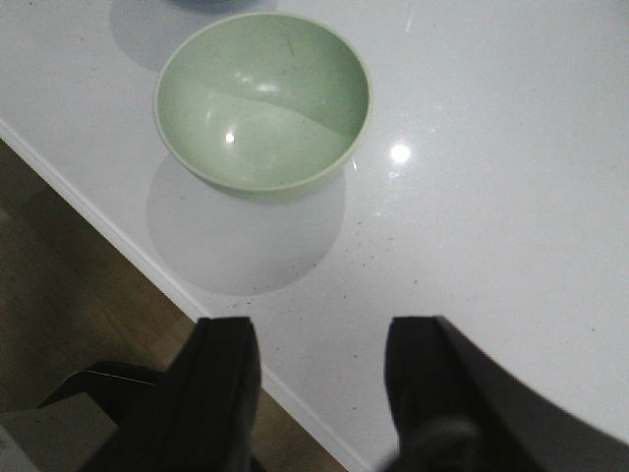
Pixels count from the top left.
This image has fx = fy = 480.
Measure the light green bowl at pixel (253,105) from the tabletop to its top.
approx. 6.6 cm
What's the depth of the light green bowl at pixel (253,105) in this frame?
approx. 34.2 cm
